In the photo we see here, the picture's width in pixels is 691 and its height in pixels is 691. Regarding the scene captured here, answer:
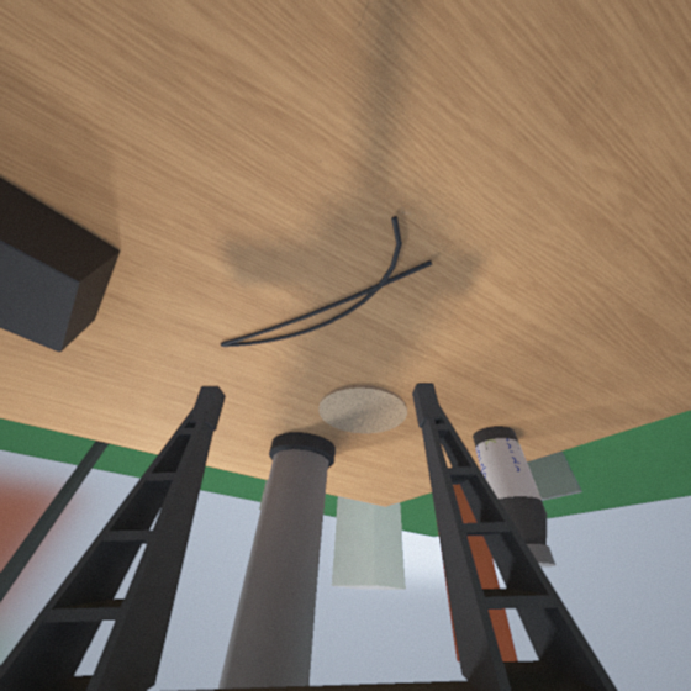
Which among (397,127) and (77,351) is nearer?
(397,127)

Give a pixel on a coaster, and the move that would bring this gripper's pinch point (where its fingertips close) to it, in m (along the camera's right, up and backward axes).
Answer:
(363, 409), offset (0.031, -0.048, -0.165)

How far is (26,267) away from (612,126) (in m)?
0.289

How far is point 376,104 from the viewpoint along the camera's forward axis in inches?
4.56

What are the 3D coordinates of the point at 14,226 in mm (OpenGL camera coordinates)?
(-171, 62, -140)

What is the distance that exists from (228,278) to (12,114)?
114 mm

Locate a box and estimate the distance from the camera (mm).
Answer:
(48, 272), 144 mm

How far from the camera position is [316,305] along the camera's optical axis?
0.197 m

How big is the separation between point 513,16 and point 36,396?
517 millimetres

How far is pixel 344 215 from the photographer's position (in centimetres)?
15.0

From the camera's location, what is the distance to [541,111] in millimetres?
114

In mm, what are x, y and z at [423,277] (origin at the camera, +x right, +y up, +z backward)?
(51, 44, -174)

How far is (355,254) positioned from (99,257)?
154 millimetres

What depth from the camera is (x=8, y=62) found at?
0.113 meters

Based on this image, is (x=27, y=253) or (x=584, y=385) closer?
(x=27, y=253)

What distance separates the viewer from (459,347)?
21.9 centimetres

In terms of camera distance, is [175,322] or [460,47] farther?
[175,322]

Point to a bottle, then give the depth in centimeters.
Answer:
[515, 486], 26.2 centimeters

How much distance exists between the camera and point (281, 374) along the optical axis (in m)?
0.260

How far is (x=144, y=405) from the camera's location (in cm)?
32.2
